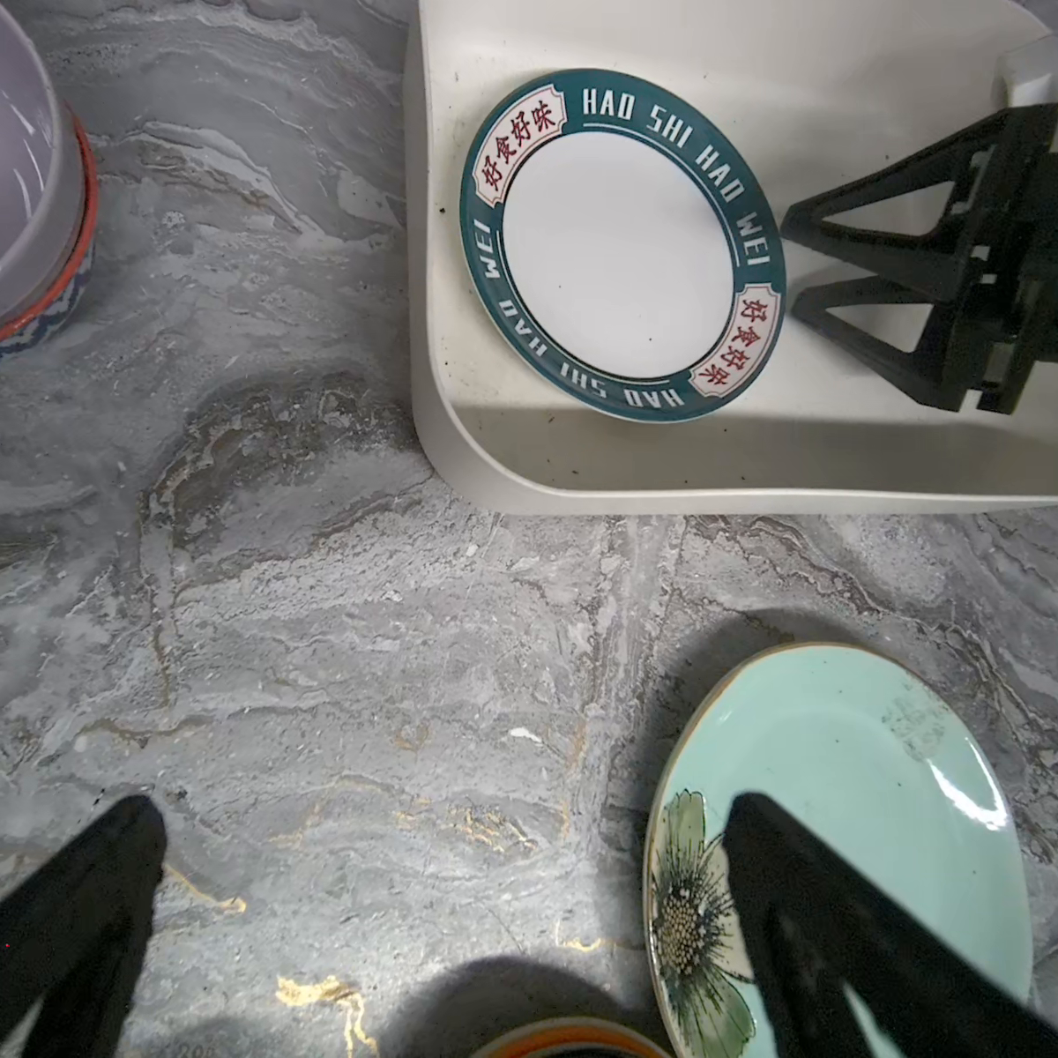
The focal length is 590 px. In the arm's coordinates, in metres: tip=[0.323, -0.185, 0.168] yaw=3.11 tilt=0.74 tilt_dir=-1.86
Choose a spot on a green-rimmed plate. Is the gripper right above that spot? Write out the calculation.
Green-rimmed plate: at (616, 214)
Going straight down, the gripper lands at: (356, 730)
Gap right in the image ≈ 0.133 m
Gap up in the image ≈ 0.245 m
Image right, in the arm's axes = (cos(yaw), sin(yaw)) = (cos(3.11), sin(3.11)) = (-1.000, 0.032)
Image up, in the arm's axes = (-sin(yaw), cos(yaw)) = (-0.032, -1.000)
Move = gap right × image right + gap up × image up = 0.133 × (-1.000, 0.032) + 0.245 × (-0.032, -1.000) = (-0.141, -0.241) m
Target = tip + move = (0.323, -0.185) + (-0.141, -0.241) = (0.182, -0.426) m
Distance to move = √((-0.141)² + (-0.241)²) = 0.279 m
Lined up (within 0.02 m)? 0.279 ≥ 0.02, so no
